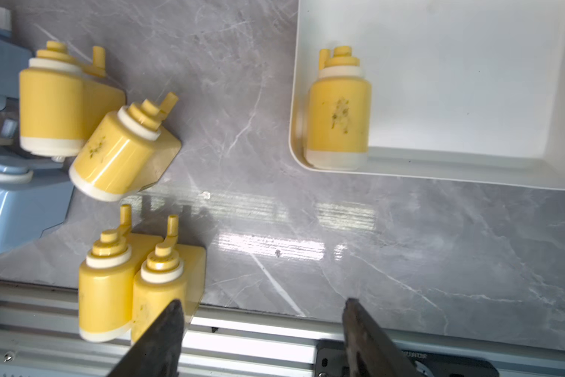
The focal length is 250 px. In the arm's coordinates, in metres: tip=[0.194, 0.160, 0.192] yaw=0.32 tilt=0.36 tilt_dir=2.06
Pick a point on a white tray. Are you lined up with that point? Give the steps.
White tray: pixel (486, 38)
Where the gripper would land: (276, 199)
Offset right in the picture ≈ 0.205 m
Offset up in the picture ≈ 0.153 m
Picture right, in the arm's axes = (cos(yaw), sin(yaw)) = (cos(0.32), sin(0.32)) = (0.949, 0.315)
Picture up, in the arm's axes = (-sin(yaw), cos(yaw)) = (-0.315, 0.949)
Move = offset right × picture right + offset up × picture up = 0.205 × (0.949, 0.315) + 0.153 × (-0.315, 0.949) = (0.146, 0.210) m
Goal = tip + move = (0.194, 0.160) + (0.146, 0.210) = (0.340, 0.370) m
Distance to move = √(0.146² + 0.210²) = 0.256 m
Lined up (within 0.02 m)? 0.256 ≥ 0.02, so no
